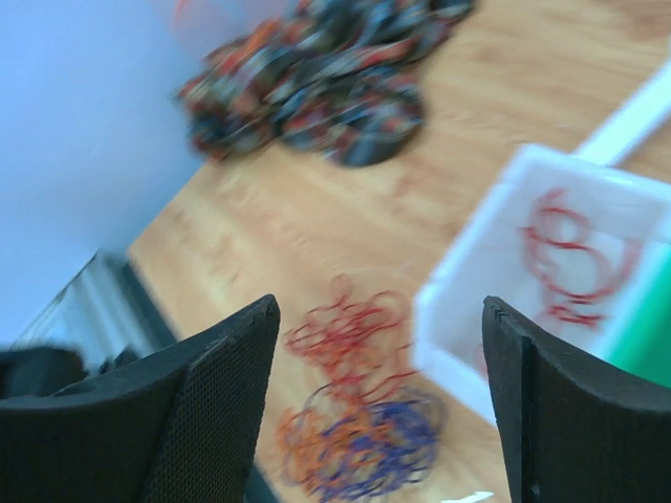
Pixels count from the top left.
Operator: If the robot moves its gripper to the right, does the gripper move toward the white bin at pixel column 636, row 209?
Robot: Yes
Operator: Is the plaid shirt at pixel column 309, row 83 at a distance of more than 21 cm from the gripper's fingertips, in a straight line?
Robot: Yes
Operator: Versus the white bin at pixel column 636, row 209, is the plaid shirt at pixel column 309, row 83 closer or farther in camera depth?
Robot: Farther
Operator: Which way, up or down in the image, would the plaid shirt at pixel column 309, row 83 have to slide to end up at the white bin at pixel column 636, row 209?
Robot: Down
